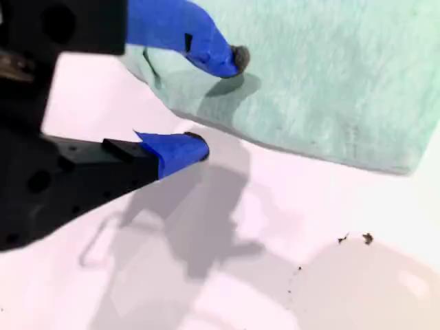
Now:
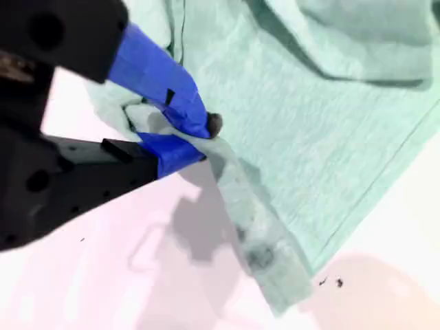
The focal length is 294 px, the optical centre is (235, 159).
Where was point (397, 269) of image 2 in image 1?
[413, 263]
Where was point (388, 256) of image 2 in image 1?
[403, 246]
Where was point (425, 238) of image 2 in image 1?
out of view
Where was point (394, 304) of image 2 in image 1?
[410, 305]
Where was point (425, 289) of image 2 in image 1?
out of view
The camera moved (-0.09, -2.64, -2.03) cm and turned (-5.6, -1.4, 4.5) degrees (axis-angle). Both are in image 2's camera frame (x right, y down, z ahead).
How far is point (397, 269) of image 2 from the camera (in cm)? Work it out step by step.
Same point in image 1: (413, 263)
Lens distortion: too large to triangulate
Depth by eye ≈ 12.5 cm
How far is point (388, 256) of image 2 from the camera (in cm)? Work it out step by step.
Same point in image 1: (403, 246)
Lens distortion: too large to triangulate
Depth by eye ≈ 12.7 cm
